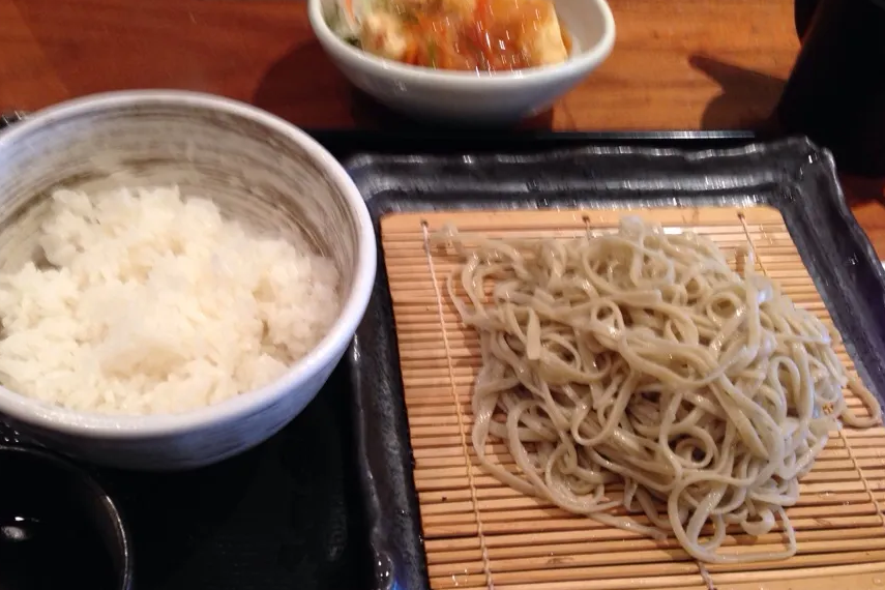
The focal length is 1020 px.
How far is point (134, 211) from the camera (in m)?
0.329
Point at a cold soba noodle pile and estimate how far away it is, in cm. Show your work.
Position in the image: (648, 380)
Opposite edges: (431, 240), (813, 458)
Span in pixels = √((813 − 431)² + (458 − 240)²) = 440 px
Actual span ≈ 15.3 cm
Depth = focal length × actual span ÷ span in pixels = 1020 × 15.3 ÷ 440 = 35.5 cm
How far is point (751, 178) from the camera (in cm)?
43.2
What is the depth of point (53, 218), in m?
0.327
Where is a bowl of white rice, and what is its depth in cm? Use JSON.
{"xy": [144, 277], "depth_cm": 32.2}
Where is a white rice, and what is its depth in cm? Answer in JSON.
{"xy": [155, 305], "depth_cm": 30.3}
